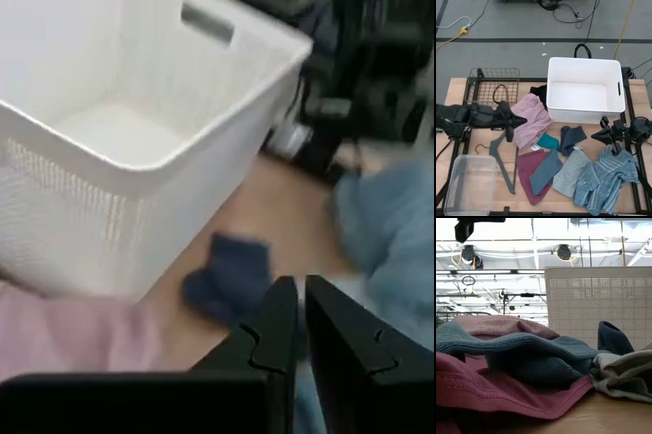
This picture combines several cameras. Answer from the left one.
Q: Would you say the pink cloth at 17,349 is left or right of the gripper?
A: Relative to the end effector, the pink cloth at 17,349 falls on the left.
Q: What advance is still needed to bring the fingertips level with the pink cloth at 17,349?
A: To be level with the pink cloth at 17,349, the gripper must still advance 0.102 metres.
